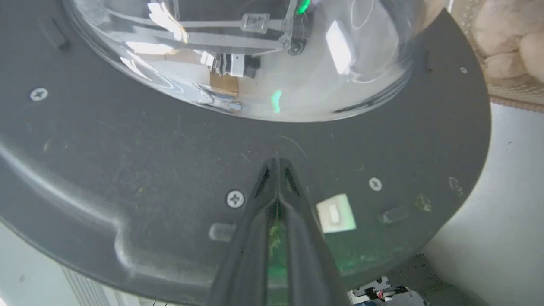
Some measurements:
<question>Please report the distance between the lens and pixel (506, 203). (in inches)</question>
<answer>about 15.0 inches</answer>
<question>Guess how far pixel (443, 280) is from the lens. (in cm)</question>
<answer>about 49.0 centimetres</answer>
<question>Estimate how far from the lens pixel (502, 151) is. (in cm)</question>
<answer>about 38.5 centimetres</answer>
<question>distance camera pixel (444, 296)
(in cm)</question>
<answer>about 44.2 centimetres</answer>
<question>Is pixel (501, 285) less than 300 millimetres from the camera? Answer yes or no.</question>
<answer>no</answer>
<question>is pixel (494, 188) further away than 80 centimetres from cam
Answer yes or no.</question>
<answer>no</answer>
